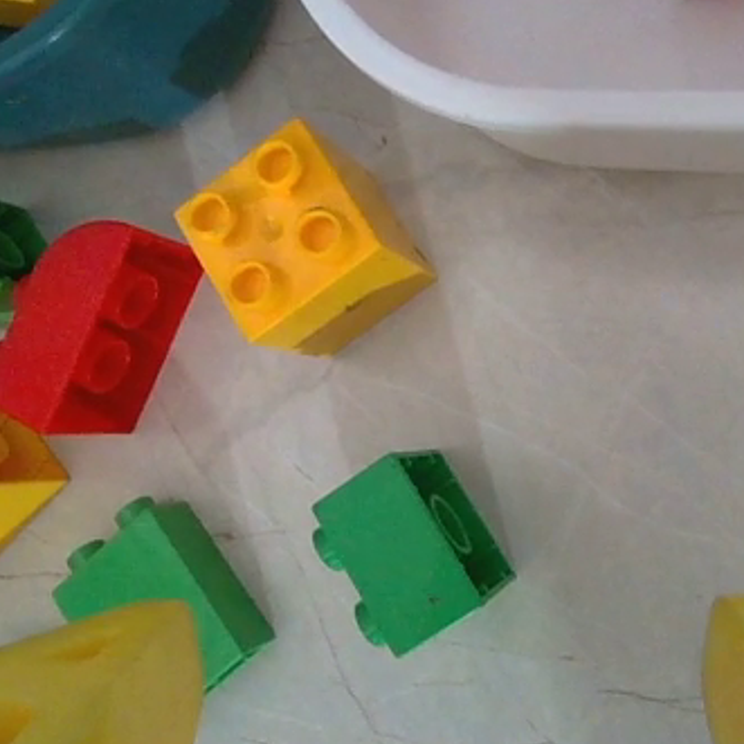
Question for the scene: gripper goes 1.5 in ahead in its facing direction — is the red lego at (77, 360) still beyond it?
Yes
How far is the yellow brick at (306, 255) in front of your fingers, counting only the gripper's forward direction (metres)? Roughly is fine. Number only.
0.08
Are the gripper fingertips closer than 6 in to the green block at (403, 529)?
Yes
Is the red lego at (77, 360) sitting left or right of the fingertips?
left
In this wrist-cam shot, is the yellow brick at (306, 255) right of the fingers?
No
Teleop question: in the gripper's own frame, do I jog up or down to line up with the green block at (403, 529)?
down
